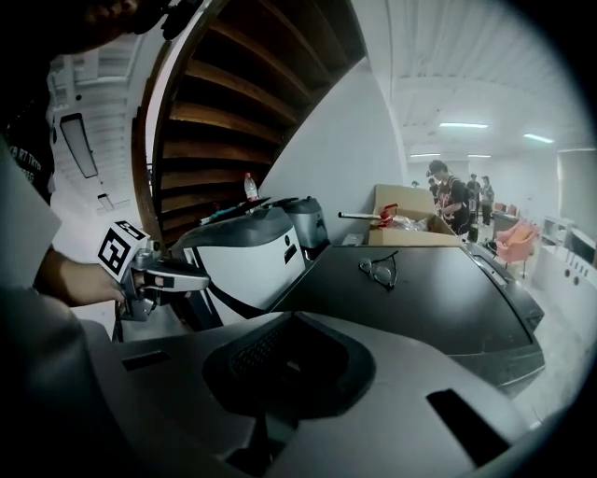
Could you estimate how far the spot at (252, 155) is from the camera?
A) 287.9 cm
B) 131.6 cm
B
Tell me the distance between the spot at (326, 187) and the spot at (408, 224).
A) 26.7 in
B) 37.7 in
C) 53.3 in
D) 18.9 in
B
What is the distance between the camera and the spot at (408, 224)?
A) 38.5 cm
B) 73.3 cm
B
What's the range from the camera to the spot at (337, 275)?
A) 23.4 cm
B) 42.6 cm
B
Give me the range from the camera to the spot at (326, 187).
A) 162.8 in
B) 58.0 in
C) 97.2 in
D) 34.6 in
B
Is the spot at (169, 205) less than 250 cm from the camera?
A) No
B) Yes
B
